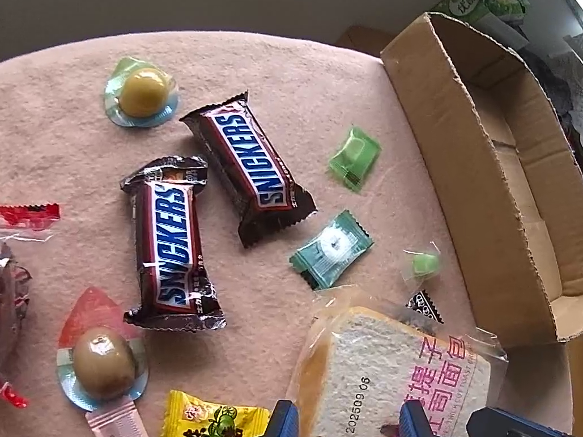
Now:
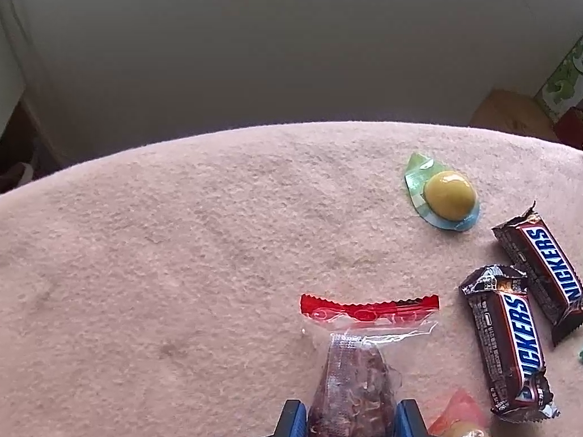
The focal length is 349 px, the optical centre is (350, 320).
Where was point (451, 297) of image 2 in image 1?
[114, 194]
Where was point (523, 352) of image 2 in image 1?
[164, 246]
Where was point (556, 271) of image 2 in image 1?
[245, 157]
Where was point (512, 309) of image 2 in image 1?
[161, 199]
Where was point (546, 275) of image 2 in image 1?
[230, 163]
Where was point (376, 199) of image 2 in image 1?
[71, 108]
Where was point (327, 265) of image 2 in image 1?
[8, 176]
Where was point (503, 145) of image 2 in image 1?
[253, 44]
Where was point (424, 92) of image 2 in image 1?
[274, 23]
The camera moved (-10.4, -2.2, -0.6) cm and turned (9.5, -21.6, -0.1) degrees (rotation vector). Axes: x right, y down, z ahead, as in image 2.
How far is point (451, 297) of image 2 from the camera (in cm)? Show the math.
Same point in image 1: (114, 194)
Lens distortion: too large to triangulate
Depth by eye ≈ 17.0 cm
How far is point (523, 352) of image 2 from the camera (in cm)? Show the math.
Same point in image 1: (164, 246)
Lens distortion: too large to triangulate
Depth by eye ≈ 14.9 cm
